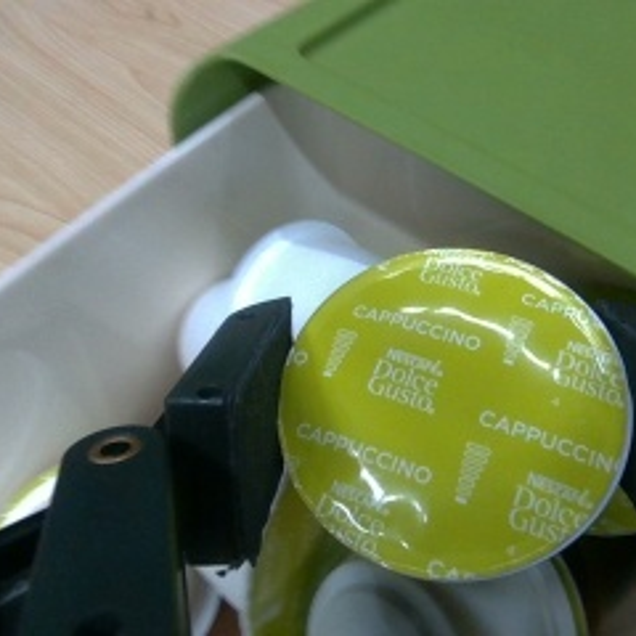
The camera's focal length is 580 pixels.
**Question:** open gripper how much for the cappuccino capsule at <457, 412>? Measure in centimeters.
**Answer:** 5.2 cm

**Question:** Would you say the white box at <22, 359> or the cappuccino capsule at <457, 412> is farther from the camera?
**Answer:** The white box

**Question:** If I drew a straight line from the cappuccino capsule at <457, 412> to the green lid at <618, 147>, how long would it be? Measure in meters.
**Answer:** 0.075 m

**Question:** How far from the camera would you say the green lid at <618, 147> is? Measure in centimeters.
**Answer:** 12.2 cm

